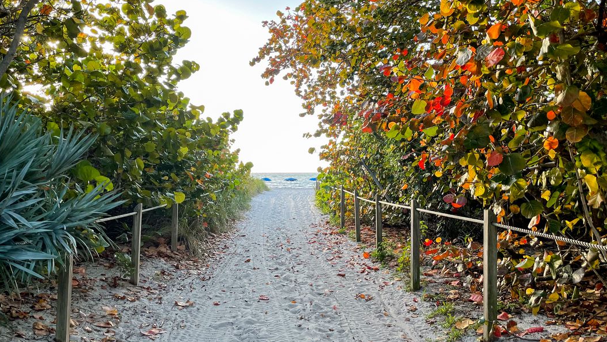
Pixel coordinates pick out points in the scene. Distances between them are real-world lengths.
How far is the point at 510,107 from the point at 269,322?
11.0 feet

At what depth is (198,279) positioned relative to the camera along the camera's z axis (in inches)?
253

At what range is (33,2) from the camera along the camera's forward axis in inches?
148

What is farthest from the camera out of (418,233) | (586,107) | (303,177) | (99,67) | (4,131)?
(303,177)

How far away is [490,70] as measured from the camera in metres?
2.91

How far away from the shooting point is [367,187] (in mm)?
10129

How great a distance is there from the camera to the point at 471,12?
9.43ft

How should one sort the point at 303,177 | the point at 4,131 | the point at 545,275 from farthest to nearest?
the point at 303,177, the point at 545,275, the point at 4,131

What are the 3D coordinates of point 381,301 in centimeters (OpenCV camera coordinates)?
(100, 169, 543)

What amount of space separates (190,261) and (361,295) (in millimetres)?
3298

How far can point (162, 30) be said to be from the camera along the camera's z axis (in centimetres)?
467

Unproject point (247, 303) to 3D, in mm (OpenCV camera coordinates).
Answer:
(-740, 1731, 5367)

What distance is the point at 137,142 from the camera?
488cm

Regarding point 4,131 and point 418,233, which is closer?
point 4,131

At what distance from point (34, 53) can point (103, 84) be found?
5.49 ft

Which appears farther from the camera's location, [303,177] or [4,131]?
[303,177]

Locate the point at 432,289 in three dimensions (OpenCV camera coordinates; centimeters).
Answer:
(164, 152, 541)

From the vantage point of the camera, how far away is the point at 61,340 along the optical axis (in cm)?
346

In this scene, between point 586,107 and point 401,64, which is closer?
point 586,107

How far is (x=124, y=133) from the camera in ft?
15.5

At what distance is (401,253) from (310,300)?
94.6 inches

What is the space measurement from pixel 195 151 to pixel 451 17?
19.3 ft

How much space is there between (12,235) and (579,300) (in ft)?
15.9
